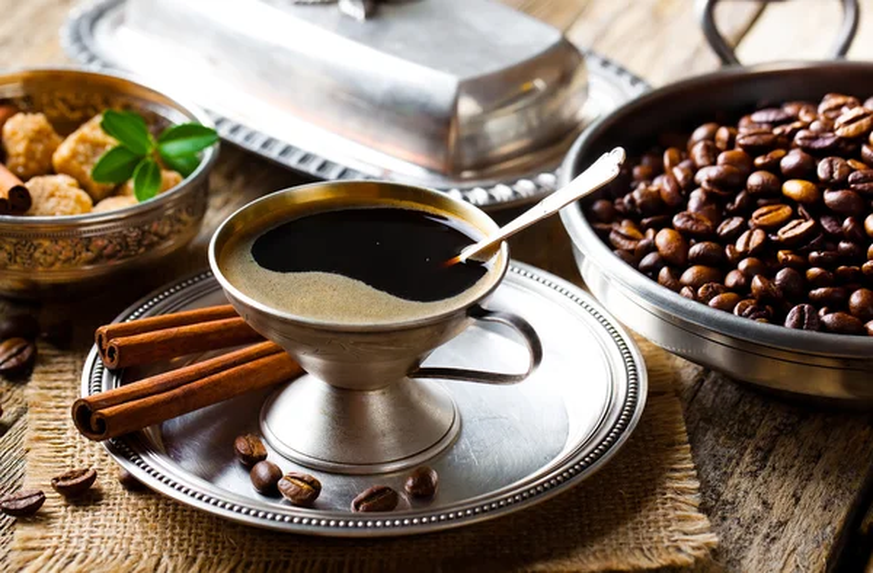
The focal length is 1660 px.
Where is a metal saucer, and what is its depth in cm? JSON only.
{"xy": [470, 469], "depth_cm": 45.3}
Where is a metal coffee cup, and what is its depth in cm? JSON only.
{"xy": [364, 359], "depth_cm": 42.8}
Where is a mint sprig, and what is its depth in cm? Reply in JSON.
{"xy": [149, 151], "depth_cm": 54.3}
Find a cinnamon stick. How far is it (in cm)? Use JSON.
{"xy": [178, 394], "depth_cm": 45.8}
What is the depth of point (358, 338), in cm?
41.6
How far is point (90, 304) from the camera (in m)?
0.536
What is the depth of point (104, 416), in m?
0.441
